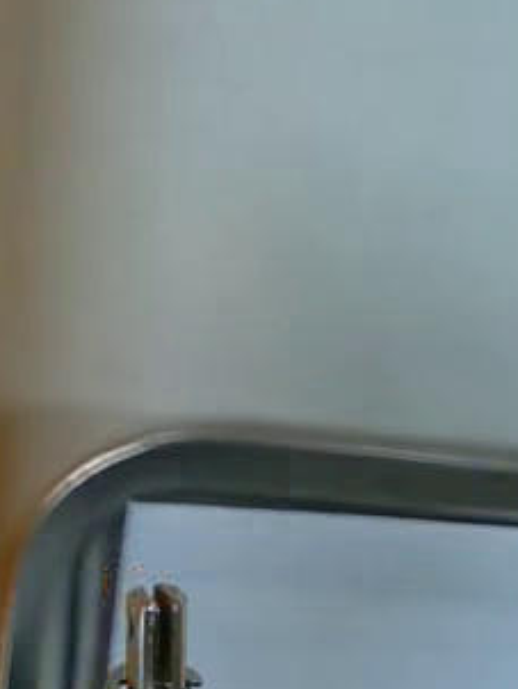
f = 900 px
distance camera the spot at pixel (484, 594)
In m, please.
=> Maybe 0.231 metres.
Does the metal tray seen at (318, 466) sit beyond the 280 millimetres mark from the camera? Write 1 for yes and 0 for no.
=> 0
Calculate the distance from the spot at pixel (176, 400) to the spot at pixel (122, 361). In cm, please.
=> Somewhere around 1.6 centimetres.
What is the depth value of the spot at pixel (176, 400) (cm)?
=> Maybe 20.6 centimetres.
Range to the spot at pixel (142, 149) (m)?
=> The spot at pixel (142, 149) sits about 0.195 metres away.
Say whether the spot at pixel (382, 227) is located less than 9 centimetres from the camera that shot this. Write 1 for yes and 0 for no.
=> 0
